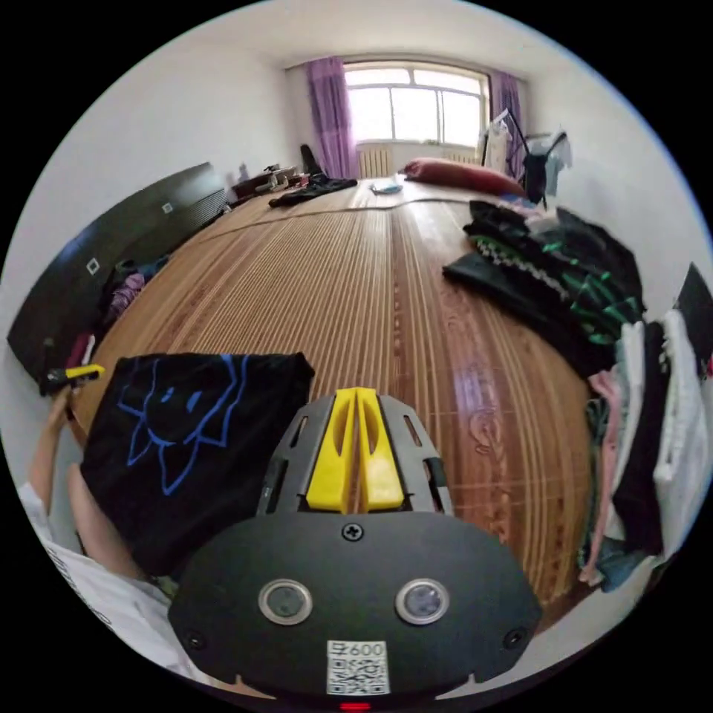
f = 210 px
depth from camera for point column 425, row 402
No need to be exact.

It's roughly 10 inches from the lens.

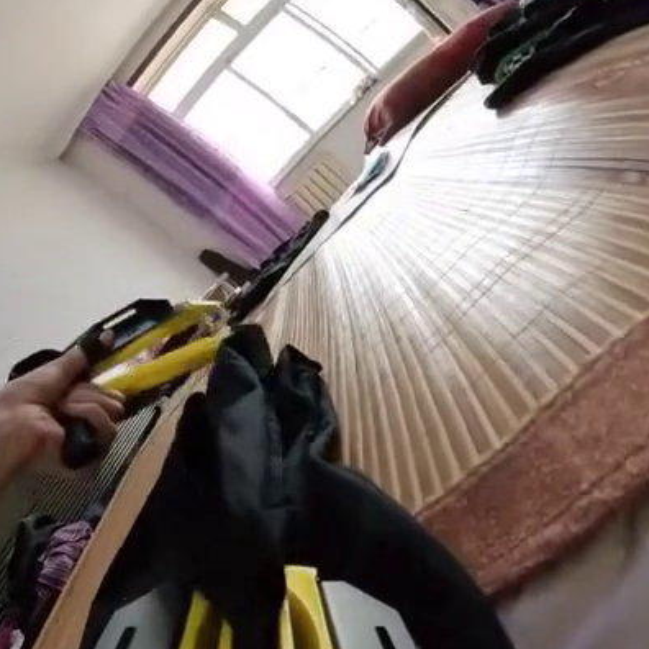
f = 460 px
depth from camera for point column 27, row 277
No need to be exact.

It's roughly 117 inches from the lens.

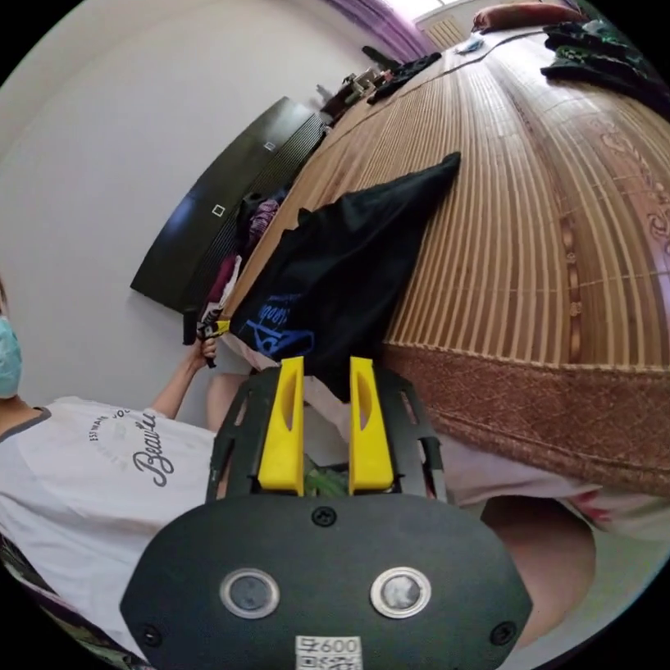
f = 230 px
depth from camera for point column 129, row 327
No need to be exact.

It's roughly 51 inches from the lens.

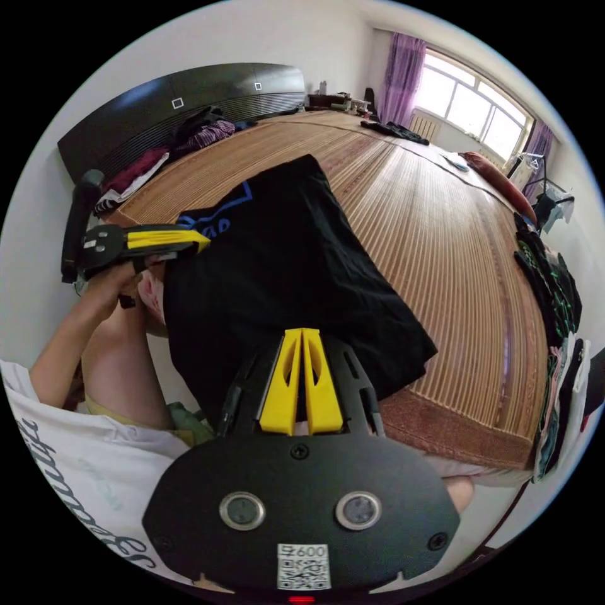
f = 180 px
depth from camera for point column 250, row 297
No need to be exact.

It's roughly 10 inches from the lens.

